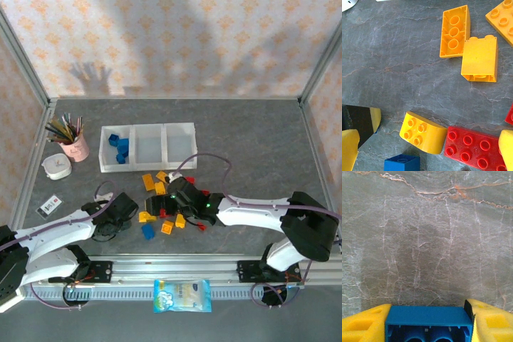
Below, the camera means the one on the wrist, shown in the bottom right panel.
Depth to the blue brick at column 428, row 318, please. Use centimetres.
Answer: 7.5 cm
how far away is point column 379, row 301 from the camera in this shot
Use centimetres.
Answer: 9.4 cm
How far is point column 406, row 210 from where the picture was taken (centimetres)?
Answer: 8.8 cm
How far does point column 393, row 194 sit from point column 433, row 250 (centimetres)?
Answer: 4.2 cm
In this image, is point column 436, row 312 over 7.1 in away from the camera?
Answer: No
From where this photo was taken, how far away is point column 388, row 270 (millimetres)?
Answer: 92 mm
